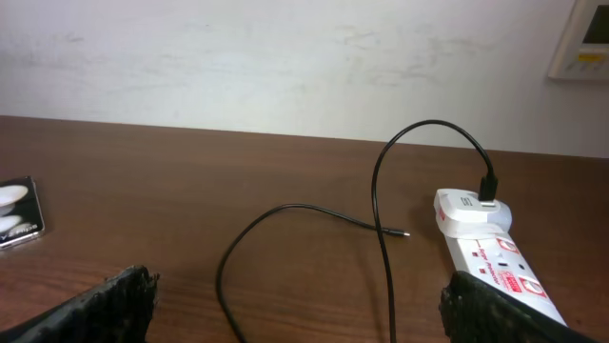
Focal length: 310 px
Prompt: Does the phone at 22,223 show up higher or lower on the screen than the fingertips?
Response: higher

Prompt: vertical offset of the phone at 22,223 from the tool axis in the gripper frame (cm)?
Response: down by 14.0 centimeters

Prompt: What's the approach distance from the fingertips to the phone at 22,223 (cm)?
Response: 23.6 centimeters

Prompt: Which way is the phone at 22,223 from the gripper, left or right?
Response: left

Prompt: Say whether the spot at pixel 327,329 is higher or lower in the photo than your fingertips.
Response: lower

